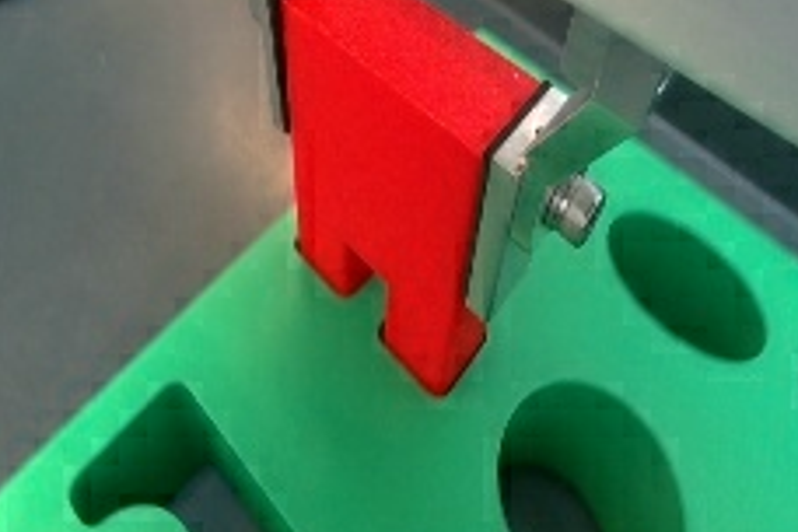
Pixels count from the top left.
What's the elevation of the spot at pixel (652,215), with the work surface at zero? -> 4.6 centimeters
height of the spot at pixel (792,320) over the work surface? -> 4.8 centimeters
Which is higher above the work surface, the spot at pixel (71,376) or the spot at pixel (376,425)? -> the spot at pixel (376,425)
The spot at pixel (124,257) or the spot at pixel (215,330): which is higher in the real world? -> the spot at pixel (215,330)
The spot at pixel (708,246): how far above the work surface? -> 4.5 centimeters
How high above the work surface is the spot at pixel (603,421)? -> 3.7 centimeters
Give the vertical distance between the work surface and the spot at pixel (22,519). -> 4.9 centimeters
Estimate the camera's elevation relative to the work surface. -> 19.3 centimeters
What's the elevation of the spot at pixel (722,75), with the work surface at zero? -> 15.2 centimeters
